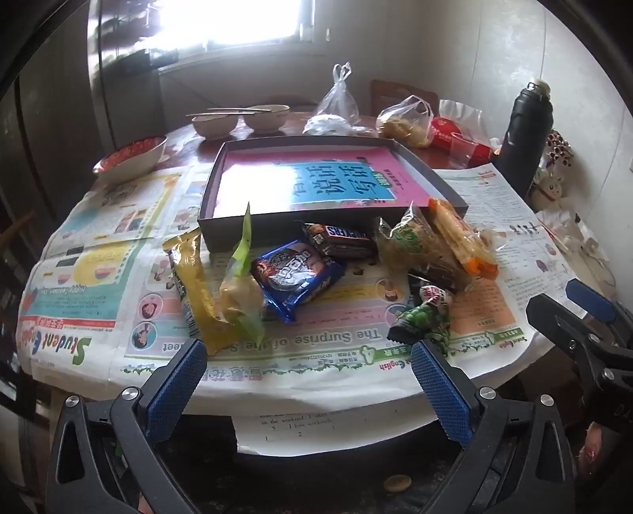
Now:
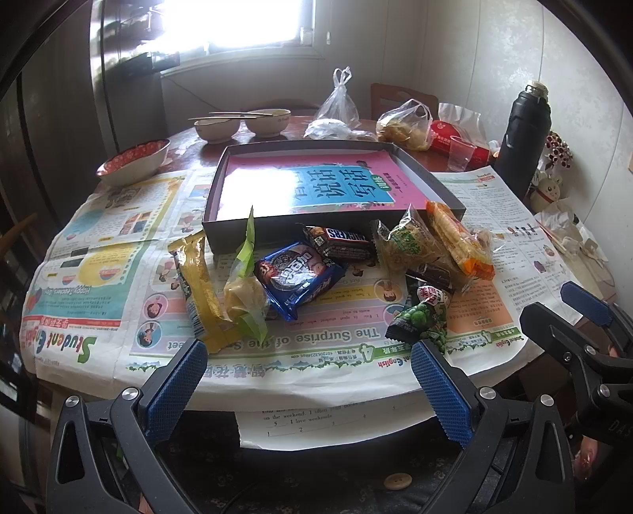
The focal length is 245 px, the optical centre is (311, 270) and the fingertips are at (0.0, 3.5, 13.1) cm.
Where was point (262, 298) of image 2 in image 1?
[259, 298]
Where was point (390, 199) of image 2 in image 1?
[391, 196]
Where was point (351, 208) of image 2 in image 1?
[351, 205]
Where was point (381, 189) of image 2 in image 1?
[381, 186]
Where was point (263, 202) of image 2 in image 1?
[261, 199]
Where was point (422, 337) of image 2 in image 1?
[424, 338]
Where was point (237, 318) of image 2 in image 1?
[233, 319]
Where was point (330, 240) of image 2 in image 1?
[329, 238]
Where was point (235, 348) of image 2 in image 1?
[231, 350]
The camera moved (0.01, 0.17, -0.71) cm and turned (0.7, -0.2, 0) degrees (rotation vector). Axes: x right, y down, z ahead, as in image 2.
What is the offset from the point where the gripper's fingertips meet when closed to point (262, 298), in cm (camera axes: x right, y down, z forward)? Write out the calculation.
In image 1: (259, 298)
Lens distortion: small
Corrected for the turn = (259, 298) rotated by (-0.7, 0.2, 0) degrees = (260, 301)
Shift in y = 301 - 298 = 3 px, too small to triangulate
Depth by eye ≈ 17.1 cm
Right of the camera = (x - centre x) * depth / focal length = (262 - 311) * 17.1 / 245 = -3.4 cm
Down from the camera = (y - centre y) * depth / focal length = (298 - 270) * 17.1 / 245 = 2.0 cm
Offset = (right, down, depth) - fingertips = (-3.4, 2.0, 17.1) - (0.0, 3.5, 13.1) = (-3.4, -1.5, 4.0) cm
If I closed now, would that point be between the fingertips? no
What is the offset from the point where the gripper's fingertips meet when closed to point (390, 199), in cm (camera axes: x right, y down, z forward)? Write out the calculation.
In image 1: (391, 196)
Lens distortion: small
Corrected for the turn = (391, 196) rotated by (-0.7, 0.2, 0) degrees = (392, 199)
Shift in x = 392 - 390 = 2 px, too small to triangulate
Depth by eye ≈ 30.5 cm
Right of the camera ≈ 10.5 cm
Down from the camera ≈ -9.4 cm
Offset = (right, down, depth) - fingertips = (10.5, -9.4, 30.5) - (0.0, 3.5, 13.1) = (10.5, -12.9, 17.4) cm
If I closed now, would that point be between the fingertips? no
